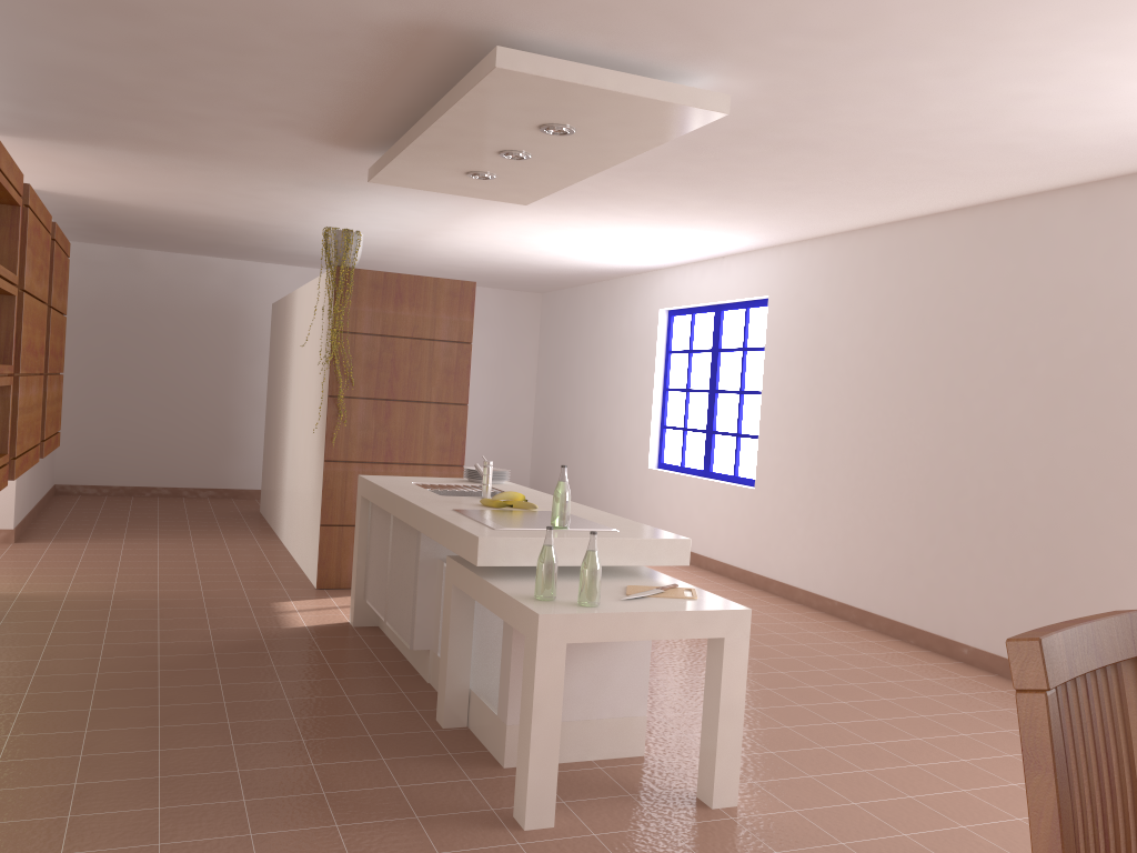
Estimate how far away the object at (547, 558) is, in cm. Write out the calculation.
Edge pixels: (549, 525), (545, 600)
Real size ≈ 23.7 cm
Size in pixels = √((549 − 545)² + (600 − 525)²) = 75 px
Focal length ≈ 980 px
Distance = focal length × real size ÷ size in pixels = 980 × 23.7 ÷ 75 = 309.7 cm
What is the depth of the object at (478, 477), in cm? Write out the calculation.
Edge pixels: (465, 475), (510, 475)
Real size ≈ 24.7 cm
Size in pixels = 510 − 465 = 45 px
Distance = focal length × real size ÷ size in pixels = 980 × 24.7 ÷ 45 = 537.9 cm
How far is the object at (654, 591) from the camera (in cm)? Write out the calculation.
Edge pixels: (627, 588), (678, 585)
Real size ≈ 17.2 cm
Size in pixels = √((678 − 627)² + (588 − 585)²) = 51 px
Distance = focal length × real size ÷ size in pixels = 980 × 17.2 ÷ 51 = 330.5 cm
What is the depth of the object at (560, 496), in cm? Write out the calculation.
Edge pixels: (564, 464), (560, 529)
Real size ≈ 24.0 cm
Size in pixels = √((564 − 560)² + (529 − 464)²) = 65 px
Distance = focal length × real size ÷ size in pixels = 980 × 24.0 ÷ 65 = 361.8 cm
